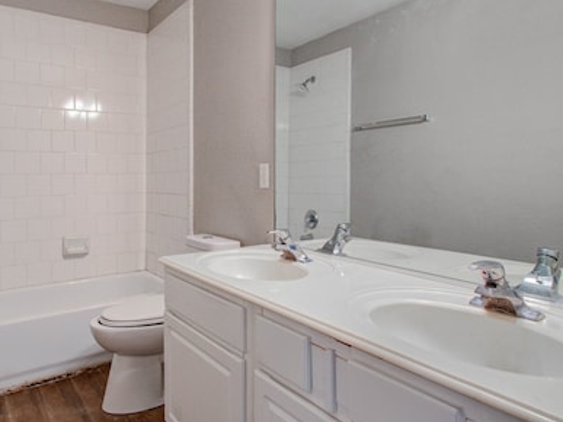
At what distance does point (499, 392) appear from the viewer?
0.60 m

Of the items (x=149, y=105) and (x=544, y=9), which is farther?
(x=149, y=105)

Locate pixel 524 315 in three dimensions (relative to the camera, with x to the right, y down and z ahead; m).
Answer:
(0.51, 0.22, 0.90)

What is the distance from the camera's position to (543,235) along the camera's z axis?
1.03 meters

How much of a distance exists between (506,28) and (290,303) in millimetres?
912

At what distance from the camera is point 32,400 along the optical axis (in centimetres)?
195

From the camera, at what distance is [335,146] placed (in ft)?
5.21

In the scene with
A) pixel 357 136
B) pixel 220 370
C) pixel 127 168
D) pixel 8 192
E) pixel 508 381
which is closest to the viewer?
pixel 508 381

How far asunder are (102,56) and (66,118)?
53 cm

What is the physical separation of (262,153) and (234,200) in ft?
1.07

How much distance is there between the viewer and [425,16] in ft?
4.08

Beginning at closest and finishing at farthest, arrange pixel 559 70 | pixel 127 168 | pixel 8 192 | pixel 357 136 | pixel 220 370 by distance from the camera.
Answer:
pixel 559 70, pixel 220 370, pixel 357 136, pixel 8 192, pixel 127 168

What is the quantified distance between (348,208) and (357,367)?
0.81m

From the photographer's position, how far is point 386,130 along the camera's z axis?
1385 millimetres

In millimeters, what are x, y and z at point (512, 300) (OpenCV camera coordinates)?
(496, 190, 919)

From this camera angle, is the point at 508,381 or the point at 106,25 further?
the point at 106,25

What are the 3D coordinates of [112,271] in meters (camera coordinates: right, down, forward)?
(-1.26, 0.44, 2.87)

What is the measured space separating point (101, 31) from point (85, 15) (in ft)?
0.46

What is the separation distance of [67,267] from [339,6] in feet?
7.83

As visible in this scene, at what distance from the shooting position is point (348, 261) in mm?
1480

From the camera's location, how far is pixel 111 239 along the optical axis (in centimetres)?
284

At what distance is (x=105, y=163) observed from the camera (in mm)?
2777

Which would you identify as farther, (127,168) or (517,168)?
(127,168)
